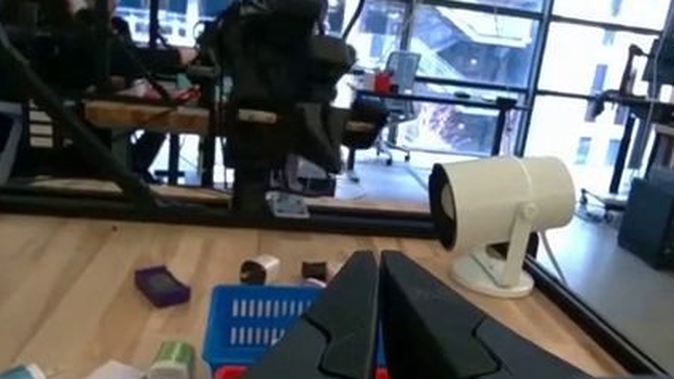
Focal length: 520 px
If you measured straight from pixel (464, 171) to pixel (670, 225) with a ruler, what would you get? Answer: approx. 3.133 metres
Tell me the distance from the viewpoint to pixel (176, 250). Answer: approx. 0.641 metres
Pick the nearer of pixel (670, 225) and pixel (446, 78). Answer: pixel (670, 225)
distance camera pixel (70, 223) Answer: approx. 0.686 metres
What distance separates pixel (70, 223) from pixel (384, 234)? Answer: approx. 0.434 metres
